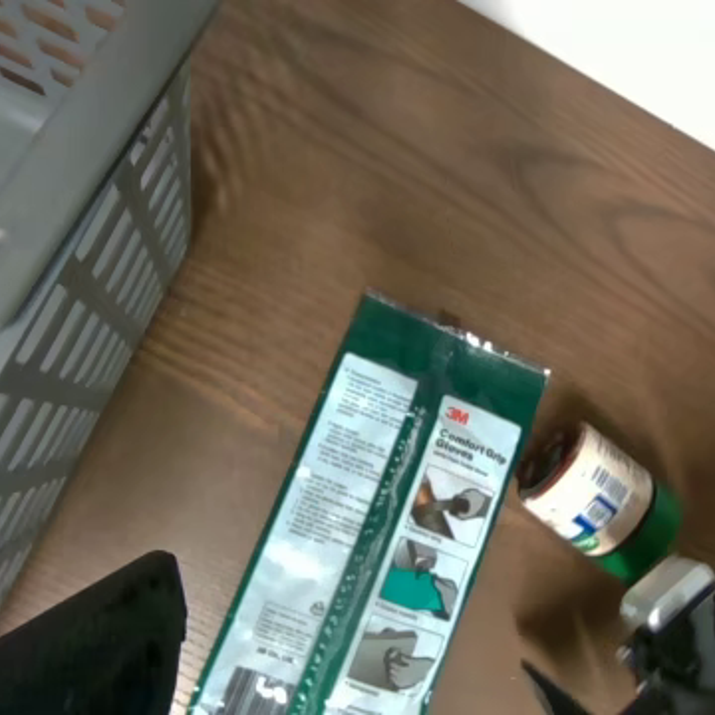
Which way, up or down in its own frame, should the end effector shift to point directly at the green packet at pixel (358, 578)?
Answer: Down.
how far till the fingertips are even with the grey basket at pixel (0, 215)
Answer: Roughly 6.5 cm.
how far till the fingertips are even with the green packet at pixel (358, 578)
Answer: Roughly 22.4 cm.
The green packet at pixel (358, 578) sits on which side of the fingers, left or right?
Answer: Left.
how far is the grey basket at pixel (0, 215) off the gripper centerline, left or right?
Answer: 9.5 cm to the left.
